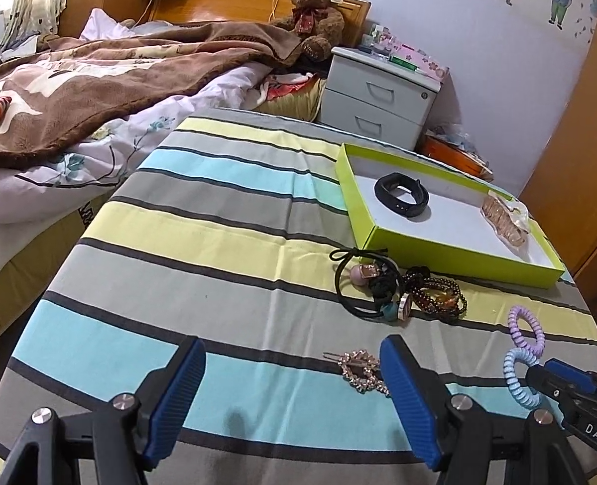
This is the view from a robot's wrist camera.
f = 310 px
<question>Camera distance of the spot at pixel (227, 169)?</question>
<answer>28.7 centimetres</answer>
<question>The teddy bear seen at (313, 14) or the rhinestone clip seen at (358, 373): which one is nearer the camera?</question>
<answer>the rhinestone clip</answer>
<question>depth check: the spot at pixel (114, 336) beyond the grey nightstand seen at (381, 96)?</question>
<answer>no</answer>
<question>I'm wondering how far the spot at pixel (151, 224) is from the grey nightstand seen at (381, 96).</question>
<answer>98.9 centimetres</answer>
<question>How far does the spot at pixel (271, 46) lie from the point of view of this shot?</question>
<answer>96.2 centimetres</answer>
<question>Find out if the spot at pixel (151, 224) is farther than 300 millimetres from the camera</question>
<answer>no</answer>
